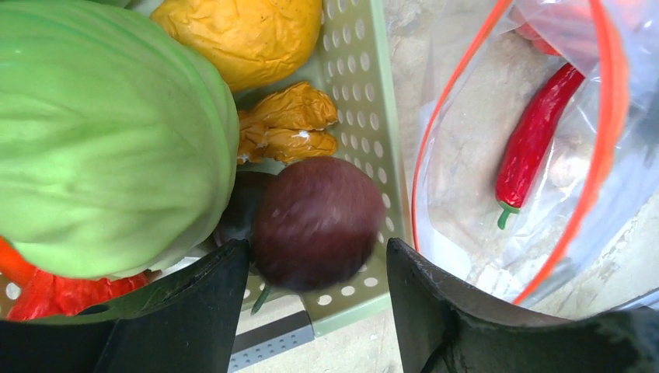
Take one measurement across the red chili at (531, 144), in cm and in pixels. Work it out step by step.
Real size ≈ 3.2 cm
Edge pixels: (511, 134), (546, 151)
Size in pixels = √((546 - 511)² + (151 - 134)²) = 39 px
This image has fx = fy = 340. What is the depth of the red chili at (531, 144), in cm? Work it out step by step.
Distance from the camera = focal length × real size / size in pixels = 340 × 3.2 / 39 = 27.9 cm
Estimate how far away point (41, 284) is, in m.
0.141
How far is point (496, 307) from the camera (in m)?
0.074
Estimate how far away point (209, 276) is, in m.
0.098
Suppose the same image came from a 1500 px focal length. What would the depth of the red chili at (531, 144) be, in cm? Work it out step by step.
Distance from the camera = focal length × real size / size in pixels = 1500 × 3.2 / 39 = 123.1 cm
